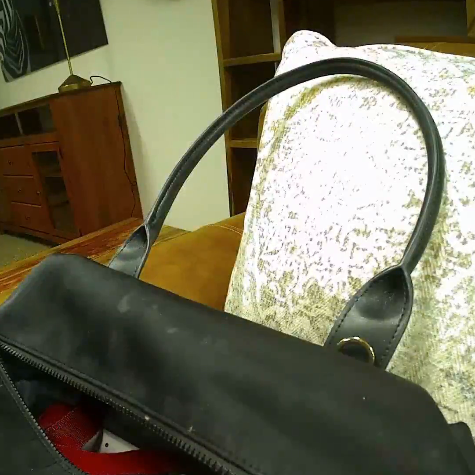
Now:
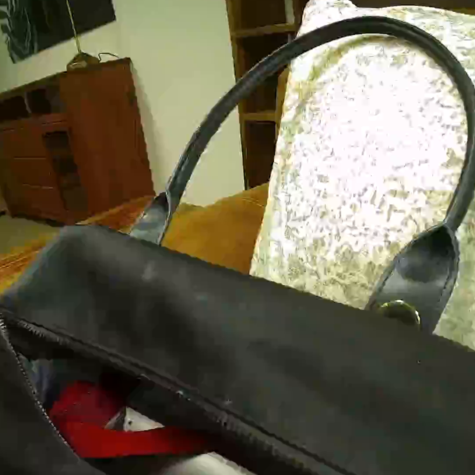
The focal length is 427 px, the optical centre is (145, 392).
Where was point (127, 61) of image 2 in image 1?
[118, 85]
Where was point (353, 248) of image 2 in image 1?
[318, 282]
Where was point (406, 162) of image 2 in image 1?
[370, 203]
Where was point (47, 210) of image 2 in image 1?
[35, 228]
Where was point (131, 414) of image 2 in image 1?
[107, 436]
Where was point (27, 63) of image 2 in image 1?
[20, 83]
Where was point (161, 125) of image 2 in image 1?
[150, 147]
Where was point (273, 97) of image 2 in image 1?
[256, 128]
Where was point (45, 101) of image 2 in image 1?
[36, 121]
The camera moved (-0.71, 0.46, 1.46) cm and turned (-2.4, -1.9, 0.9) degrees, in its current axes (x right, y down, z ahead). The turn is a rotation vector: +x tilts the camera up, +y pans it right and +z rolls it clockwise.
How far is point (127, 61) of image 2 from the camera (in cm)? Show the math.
Match in image 1: (118, 85)
Lens distortion: too large to triangulate
Depth ≈ 217.4 cm
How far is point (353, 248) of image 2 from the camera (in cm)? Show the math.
Match in image 1: (318, 282)
Lens distortion: too large to triangulate
Depth ≈ 27.8 cm
